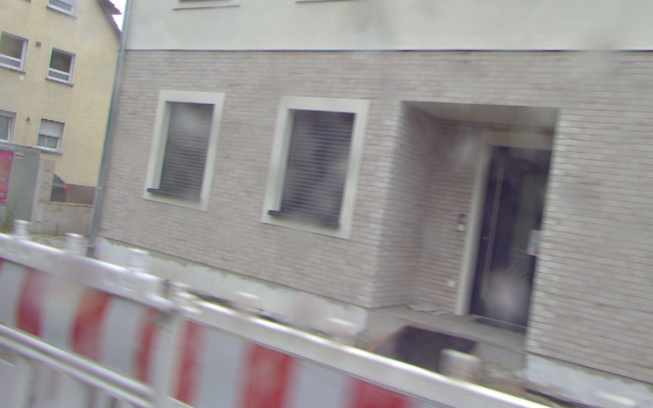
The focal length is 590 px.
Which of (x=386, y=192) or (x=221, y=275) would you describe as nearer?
(x=386, y=192)

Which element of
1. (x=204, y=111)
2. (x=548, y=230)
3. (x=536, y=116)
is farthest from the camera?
(x=204, y=111)

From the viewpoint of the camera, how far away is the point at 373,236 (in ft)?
22.8

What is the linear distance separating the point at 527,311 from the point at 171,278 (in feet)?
16.8

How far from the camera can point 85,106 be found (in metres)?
27.5

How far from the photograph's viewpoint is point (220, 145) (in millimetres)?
8604

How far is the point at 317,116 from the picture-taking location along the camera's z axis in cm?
774

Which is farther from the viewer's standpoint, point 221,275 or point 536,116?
point 221,275

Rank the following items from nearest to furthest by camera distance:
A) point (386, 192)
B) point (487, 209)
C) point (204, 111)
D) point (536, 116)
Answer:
point (536, 116) → point (386, 192) → point (487, 209) → point (204, 111)

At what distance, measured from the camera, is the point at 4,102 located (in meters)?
25.0

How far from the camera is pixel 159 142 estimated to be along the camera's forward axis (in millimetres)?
9455

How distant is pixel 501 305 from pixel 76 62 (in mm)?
24613

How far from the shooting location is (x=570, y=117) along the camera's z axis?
18.4ft

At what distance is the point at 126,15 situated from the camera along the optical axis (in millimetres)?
9964

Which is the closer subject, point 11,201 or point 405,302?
point 405,302

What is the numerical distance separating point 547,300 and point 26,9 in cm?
2541

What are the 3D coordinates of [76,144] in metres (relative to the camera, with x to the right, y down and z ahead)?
(-10.77, -2.52, 27.38)

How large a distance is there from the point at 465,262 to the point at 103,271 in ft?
18.3

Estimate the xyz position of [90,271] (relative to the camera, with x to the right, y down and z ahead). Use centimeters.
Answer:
(-356, 98, 956)

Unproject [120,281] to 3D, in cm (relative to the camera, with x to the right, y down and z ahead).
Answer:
(-294, 108, 901)

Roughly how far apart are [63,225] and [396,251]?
344 inches

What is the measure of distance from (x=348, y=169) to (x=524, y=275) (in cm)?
250

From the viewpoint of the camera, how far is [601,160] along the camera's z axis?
5429 millimetres
